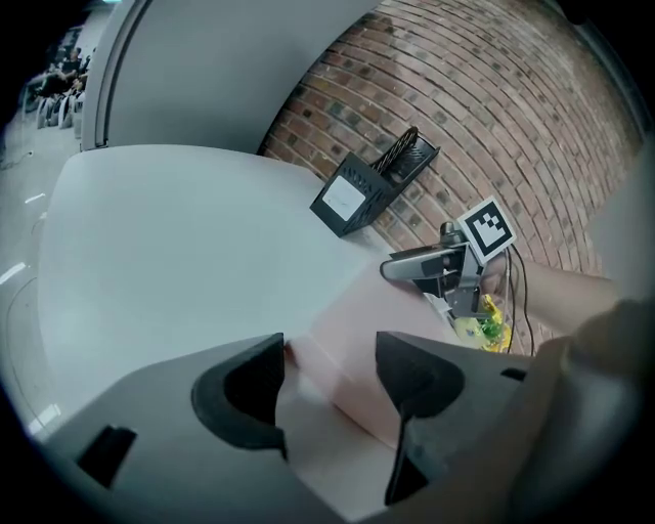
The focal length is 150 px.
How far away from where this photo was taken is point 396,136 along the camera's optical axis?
370 mm

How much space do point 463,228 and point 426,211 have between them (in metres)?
0.32

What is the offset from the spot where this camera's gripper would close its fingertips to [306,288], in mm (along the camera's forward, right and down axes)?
(51, -33, -23)

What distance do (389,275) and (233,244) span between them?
0.619 ft

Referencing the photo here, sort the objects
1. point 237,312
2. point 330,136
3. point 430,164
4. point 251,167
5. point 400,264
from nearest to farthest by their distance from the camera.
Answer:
1. point 237,312
2. point 400,264
3. point 251,167
4. point 430,164
5. point 330,136

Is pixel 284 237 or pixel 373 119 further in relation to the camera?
pixel 373 119

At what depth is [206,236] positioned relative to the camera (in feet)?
0.39

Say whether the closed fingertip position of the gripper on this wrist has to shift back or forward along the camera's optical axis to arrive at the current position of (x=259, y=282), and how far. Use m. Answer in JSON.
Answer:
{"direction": "forward", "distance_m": 0.019}

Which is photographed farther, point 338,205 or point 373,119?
point 373,119

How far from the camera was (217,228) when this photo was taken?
13.3 cm

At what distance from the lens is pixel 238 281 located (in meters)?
0.12

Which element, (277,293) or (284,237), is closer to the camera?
(277,293)

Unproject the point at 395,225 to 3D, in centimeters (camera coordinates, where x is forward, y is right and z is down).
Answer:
(47.4, 21.3, -11.0)

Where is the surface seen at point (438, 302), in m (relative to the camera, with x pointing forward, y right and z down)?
(0.398, 0.325, 0.129)

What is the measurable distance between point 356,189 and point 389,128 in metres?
0.34

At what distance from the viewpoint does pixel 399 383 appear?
0.06m

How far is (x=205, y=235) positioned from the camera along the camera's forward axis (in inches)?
4.69

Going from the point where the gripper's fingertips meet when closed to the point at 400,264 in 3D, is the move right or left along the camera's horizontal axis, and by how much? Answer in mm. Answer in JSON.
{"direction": "right", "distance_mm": 84}

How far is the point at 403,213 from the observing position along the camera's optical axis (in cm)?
45.0

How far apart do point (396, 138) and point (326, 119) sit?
0.803 feet

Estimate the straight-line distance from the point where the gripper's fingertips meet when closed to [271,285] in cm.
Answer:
7.3

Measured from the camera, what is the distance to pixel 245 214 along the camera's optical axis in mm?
172

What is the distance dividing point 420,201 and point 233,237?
1.603ft

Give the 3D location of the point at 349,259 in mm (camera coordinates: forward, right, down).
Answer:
(261, 33, 0)

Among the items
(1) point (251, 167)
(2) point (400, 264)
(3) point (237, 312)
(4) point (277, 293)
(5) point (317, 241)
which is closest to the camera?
(3) point (237, 312)

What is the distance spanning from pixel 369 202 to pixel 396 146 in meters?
0.22

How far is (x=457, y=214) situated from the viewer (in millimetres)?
380
